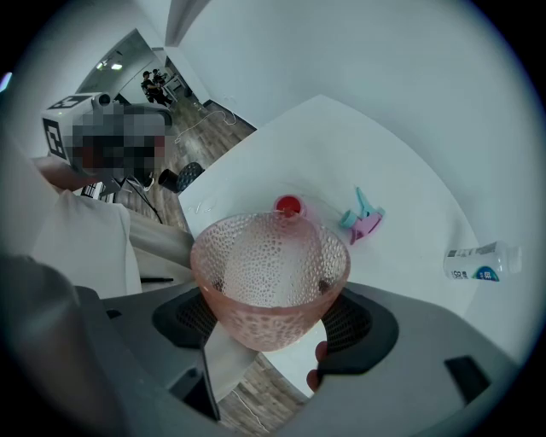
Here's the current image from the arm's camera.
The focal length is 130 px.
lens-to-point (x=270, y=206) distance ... 0.28 metres
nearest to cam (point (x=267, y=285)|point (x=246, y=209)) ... point (x=267, y=285)
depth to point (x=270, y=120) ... 0.97 metres
